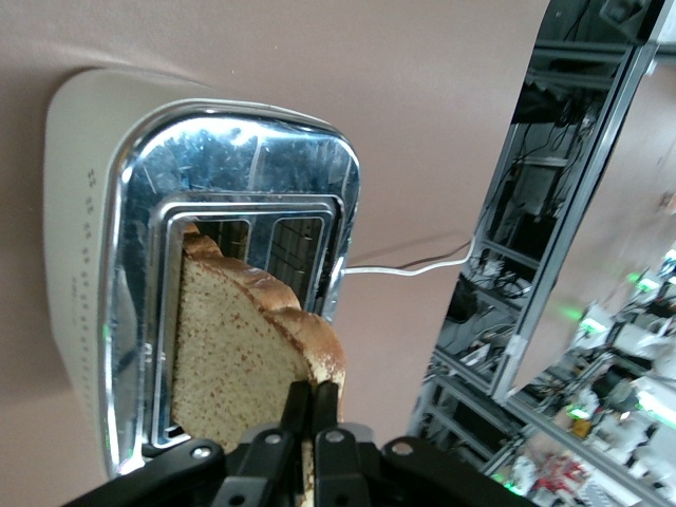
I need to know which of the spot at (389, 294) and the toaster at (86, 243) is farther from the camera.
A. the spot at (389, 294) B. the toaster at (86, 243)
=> A
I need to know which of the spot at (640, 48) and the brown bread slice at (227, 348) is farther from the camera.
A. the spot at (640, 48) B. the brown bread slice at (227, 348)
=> A
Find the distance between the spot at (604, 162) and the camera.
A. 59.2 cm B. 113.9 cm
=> B
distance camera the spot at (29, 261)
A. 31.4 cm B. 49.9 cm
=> A
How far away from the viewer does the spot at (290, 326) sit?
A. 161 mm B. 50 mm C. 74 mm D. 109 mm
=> A
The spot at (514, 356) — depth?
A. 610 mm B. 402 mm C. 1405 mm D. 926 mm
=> C
